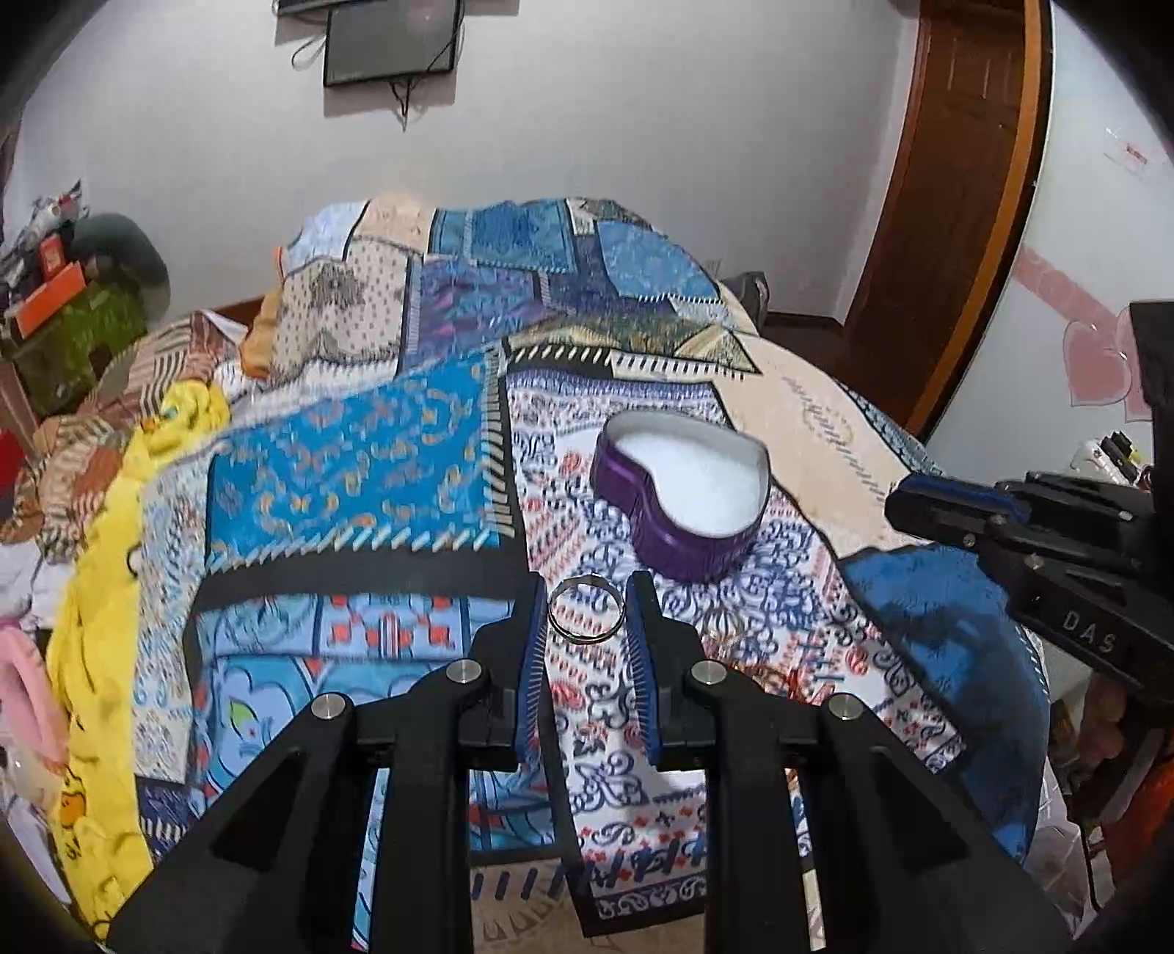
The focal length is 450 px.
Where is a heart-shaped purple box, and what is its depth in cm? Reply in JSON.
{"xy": [690, 481], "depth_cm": 24.1}
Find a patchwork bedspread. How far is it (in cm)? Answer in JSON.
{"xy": [368, 514], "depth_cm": 21.6}
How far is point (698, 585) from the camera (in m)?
0.21
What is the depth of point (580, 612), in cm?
20.6
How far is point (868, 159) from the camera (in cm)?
140.7
